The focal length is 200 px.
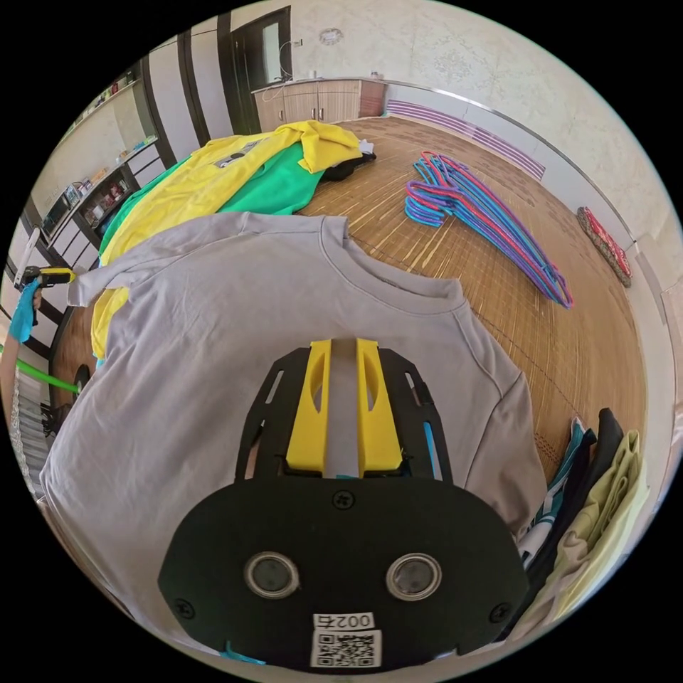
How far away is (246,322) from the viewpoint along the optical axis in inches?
7.79

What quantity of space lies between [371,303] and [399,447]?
0.593ft

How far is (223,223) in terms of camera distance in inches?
9.39

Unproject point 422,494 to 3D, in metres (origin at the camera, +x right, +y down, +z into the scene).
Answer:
(0.023, 0.043, 0.044)

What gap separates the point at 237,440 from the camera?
0.157m

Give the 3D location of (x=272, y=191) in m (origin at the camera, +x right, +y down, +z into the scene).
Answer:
(-0.129, -0.277, 0.281)

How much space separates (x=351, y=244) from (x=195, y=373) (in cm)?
24.6

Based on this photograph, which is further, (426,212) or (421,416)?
(426,212)

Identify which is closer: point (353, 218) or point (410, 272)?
point (410, 272)

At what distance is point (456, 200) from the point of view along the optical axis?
0.286 metres

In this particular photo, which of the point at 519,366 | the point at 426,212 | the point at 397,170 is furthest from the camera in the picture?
the point at 397,170

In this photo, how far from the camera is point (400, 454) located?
0.201 feet

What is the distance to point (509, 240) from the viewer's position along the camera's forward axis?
0.802 ft

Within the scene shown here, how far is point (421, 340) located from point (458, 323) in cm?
5.6

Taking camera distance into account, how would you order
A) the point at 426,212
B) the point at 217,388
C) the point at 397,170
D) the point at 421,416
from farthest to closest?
1. the point at 397,170
2. the point at 426,212
3. the point at 217,388
4. the point at 421,416

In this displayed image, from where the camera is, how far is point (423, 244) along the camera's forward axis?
28.6 cm

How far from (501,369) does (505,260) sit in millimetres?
260

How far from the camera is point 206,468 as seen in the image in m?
0.140

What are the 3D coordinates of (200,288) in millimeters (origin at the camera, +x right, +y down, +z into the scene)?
(-174, -70, 200)

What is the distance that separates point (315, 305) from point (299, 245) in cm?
10.0

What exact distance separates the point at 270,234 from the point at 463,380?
1.037 ft

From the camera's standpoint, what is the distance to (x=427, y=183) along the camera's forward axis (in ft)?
1.251
